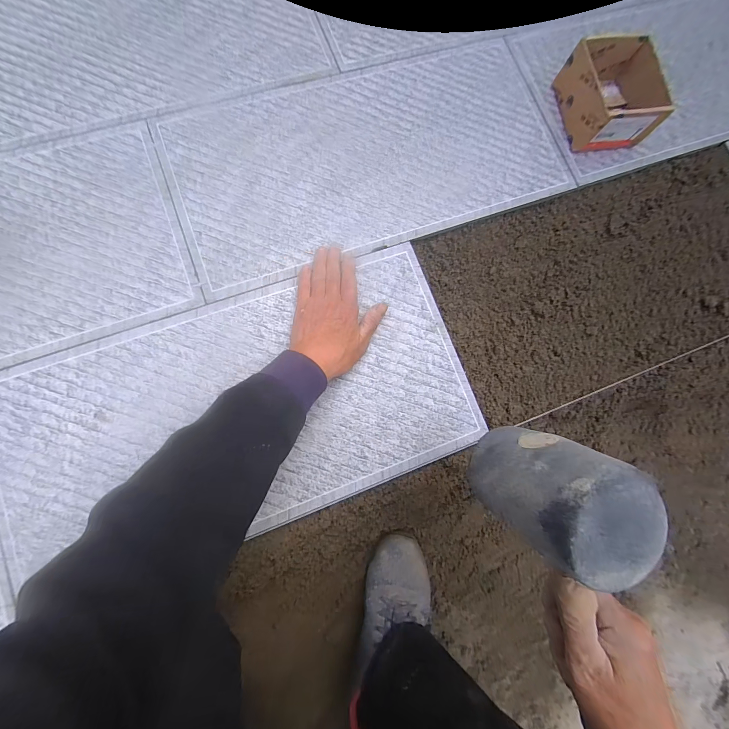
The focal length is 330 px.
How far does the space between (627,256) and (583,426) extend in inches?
10.85

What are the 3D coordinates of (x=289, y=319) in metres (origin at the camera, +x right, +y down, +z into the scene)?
(-0.102, -0.061, 0.451)

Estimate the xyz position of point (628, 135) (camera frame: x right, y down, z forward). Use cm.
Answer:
(41.0, -35.6, 51.2)

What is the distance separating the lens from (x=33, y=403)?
40.8cm

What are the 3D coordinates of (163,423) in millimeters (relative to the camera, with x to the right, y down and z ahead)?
(-254, 74, 417)

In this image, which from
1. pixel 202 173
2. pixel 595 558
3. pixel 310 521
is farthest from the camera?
pixel 202 173

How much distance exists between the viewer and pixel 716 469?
1.919 ft

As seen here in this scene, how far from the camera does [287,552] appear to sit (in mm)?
431

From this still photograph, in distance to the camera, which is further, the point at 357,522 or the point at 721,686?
the point at 721,686

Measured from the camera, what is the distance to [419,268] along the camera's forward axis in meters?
0.48

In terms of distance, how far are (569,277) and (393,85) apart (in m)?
0.41

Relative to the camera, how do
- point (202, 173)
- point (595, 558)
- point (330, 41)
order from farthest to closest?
point (330, 41)
point (202, 173)
point (595, 558)

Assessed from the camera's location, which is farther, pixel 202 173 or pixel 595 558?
pixel 202 173

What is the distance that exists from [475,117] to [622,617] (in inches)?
25.75

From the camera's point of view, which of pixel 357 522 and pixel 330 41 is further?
pixel 330 41

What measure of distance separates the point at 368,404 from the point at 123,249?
1.290 ft

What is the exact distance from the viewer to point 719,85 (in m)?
0.58

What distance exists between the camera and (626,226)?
0.53 meters

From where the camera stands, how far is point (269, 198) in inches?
18.81

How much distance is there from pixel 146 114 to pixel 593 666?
0.80m

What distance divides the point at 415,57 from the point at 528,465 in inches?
25.35

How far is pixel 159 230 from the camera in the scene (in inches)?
18.07

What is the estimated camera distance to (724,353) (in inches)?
20.07
